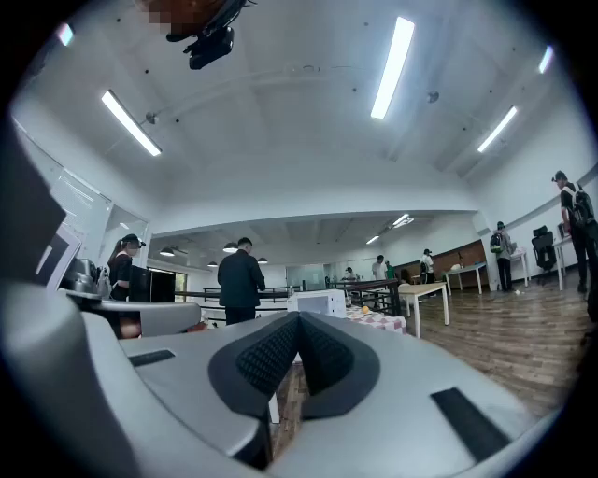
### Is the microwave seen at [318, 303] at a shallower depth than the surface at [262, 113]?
Yes.

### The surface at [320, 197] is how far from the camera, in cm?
Close to 211.9 cm.

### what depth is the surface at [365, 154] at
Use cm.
Somewhere near 236.7 cm.

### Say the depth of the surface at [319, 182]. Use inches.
Approximately 86.9 in.

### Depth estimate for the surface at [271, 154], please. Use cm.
Approximately 237.0 cm.

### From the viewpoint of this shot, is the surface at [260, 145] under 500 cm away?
Yes.

